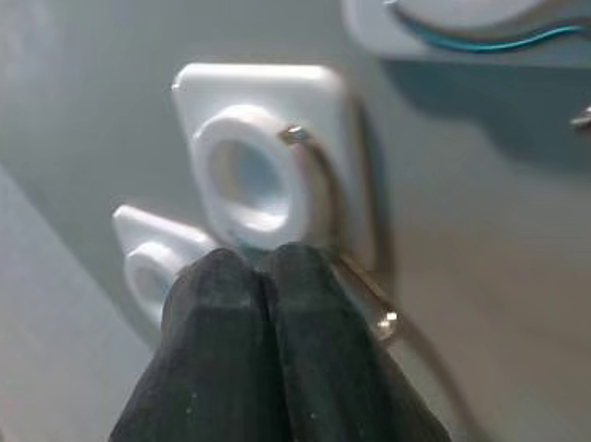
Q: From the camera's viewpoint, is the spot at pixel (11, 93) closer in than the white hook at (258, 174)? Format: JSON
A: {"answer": false}
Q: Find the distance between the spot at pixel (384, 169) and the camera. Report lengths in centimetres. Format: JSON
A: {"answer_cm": 10.4}
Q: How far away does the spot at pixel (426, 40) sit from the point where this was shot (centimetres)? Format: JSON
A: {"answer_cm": 8.1}
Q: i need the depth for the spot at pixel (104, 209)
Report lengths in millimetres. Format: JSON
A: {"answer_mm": 176}
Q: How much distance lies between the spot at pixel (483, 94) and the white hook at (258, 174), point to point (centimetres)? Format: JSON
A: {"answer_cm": 4.4}
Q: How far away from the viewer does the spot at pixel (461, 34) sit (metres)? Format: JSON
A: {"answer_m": 0.076}
